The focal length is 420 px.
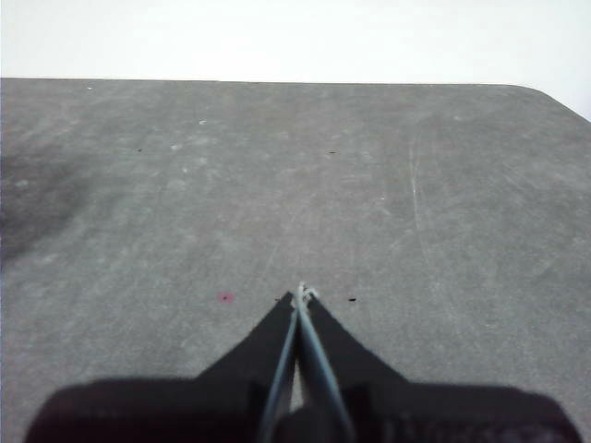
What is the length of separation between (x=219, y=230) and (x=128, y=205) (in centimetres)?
9.8

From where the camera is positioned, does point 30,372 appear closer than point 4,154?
Yes

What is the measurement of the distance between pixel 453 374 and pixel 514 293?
0.095m

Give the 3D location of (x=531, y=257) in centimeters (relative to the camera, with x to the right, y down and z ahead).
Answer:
(18.6, 3.1, 34.0)

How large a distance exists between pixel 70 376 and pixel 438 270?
258mm

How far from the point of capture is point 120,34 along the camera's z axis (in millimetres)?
673

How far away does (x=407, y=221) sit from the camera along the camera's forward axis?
0.381 metres

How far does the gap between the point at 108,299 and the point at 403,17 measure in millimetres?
605

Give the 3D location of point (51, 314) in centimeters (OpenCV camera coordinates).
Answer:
(-16.8, 6.3, 27.9)

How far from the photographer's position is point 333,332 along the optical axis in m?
0.100

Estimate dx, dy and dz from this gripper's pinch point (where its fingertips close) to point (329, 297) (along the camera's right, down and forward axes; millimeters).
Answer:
(19, 30, 165)

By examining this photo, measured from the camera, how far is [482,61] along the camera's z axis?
70.4 cm

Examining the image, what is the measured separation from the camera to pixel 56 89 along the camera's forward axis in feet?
2.192

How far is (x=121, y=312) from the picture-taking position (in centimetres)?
28.3

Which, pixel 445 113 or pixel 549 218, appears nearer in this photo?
pixel 549 218

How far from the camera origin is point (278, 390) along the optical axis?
0.087 meters

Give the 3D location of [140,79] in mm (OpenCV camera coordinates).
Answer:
(-278, -241, 717)

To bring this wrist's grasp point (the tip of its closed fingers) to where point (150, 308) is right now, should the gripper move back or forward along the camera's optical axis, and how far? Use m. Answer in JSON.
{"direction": "forward", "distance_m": 0.152}

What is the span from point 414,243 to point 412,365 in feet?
0.407

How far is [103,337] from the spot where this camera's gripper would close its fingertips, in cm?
18.8

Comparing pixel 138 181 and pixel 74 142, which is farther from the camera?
pixel 74 142

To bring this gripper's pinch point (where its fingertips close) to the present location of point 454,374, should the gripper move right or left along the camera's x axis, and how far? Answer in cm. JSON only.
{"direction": "right", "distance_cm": 9.1}

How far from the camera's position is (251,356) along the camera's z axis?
0.286 feet

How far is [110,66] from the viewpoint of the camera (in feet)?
2.307

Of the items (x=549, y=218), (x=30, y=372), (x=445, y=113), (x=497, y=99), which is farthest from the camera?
(x=497, y=99)

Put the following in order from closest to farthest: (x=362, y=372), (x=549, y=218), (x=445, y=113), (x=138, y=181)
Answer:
(x=362, y=372) → (x=549, y=218) → (x=138, y=181) → (x=445, y=113)

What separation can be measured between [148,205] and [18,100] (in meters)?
0.396
